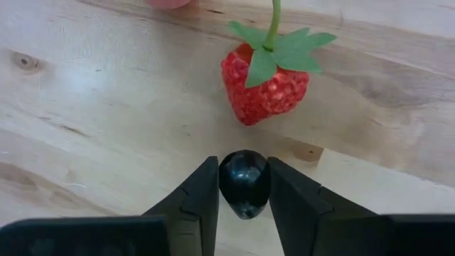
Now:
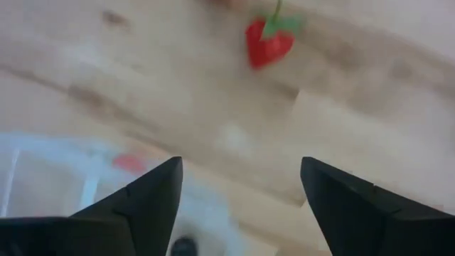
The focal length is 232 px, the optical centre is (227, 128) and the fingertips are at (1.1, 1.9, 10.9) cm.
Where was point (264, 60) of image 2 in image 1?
[260, 113]
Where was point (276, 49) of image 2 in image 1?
[278, 98]
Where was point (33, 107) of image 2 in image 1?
out of view
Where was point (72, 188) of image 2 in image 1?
out of view
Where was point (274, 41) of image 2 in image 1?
[272, 87]
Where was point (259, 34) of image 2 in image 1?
[244, 77]
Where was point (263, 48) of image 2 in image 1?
[254, 96]
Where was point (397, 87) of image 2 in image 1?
out of view
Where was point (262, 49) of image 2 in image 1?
[253, 98]
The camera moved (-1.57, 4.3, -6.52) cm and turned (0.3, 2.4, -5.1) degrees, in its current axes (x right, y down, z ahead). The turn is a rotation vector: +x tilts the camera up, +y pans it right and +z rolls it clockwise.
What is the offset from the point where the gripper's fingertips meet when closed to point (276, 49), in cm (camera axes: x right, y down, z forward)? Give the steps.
In image 1: (278, 98)
Lens distortion: small
With the camera's turn undone = (278, 98) rotated by (-0.3, -2.4, 5.1) degrees = (270, 104)
Disparity in y = 104 - 49 = 55 px
Pixels from centre = 104 - 128 = -24 px
Depth = (focal length · move down - pixels from centre · move ahead) / disparity = (232 · 4.3 - (-24) · (-6.52)) / 55 = (997.6 - 156.48) / 55 = 841.12 / 55 = 15.3 cm
Right of the camera = (x - centre x) · depth / focal length = (276 - 227) · 15.3 / 232 = 3.2 cm
Down from the camera = (y - centre y) · depth / focal length = (49 - 128) · 15.3 / 232 = -5.2 cm
Offset = (right, down, depth) - fingertips = (3.2, -5.2, 15.3) - (1.1, 1.9, 10.9) = (2.1, -7.1, 4.4) cm
Between the fingers? no
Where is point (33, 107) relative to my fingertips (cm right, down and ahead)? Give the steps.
In image 1: out of view, so can't triangulate
Depth by eye ≈ 20.1 cm
Right of the camera ≈ -17.0 cm
Down from the camera ≈ -1.9 cm
Offset = (right, down, depth) - fingertips = (-17.0, -1.9, 20.1) - (1.1, 1.9, 10.9) = (-18.1, -3.8, 9.2) cm
Between the fingers? no
